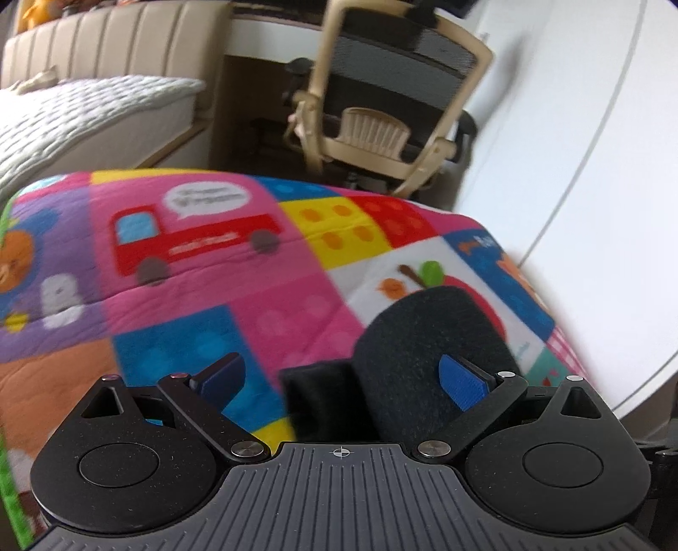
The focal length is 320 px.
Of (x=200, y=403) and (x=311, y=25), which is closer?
(x=200, y=403)

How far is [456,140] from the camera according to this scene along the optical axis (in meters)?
0.898

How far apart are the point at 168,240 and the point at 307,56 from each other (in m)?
1.030

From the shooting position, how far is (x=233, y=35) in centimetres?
86.6

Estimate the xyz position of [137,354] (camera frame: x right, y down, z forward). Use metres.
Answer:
(-0.136, 0.049, 0.177)

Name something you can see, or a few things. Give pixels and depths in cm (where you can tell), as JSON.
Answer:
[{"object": "white quilt", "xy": [76, 115]}, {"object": "white wall", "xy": [593, 127], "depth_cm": 41.2}, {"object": "colourful patchwork blanket", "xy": [204, 271], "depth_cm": 24.1}, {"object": "beige office chair", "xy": [382, 98], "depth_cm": 82.2}, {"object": "black garment", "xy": [424, 352]}]

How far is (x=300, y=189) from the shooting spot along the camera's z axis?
1.214ft

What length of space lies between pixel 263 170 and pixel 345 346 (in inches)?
56.35

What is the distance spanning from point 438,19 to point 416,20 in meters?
0.059

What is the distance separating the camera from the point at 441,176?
109.5 centimetres

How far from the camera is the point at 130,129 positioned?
59.4cm

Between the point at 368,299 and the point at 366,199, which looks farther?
the point at 366,199

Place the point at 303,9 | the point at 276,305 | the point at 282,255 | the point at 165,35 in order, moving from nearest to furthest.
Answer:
the point at 276,305
the point at 282,255
the point at 165,35
the point at 303,9

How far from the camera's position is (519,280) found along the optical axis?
1.345 ft

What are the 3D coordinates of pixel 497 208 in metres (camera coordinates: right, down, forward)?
(0.397, -0.184, 0.735)

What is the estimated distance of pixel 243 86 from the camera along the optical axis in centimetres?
120.0

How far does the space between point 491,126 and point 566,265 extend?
21.36 inches

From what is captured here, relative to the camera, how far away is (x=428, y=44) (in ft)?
2.131
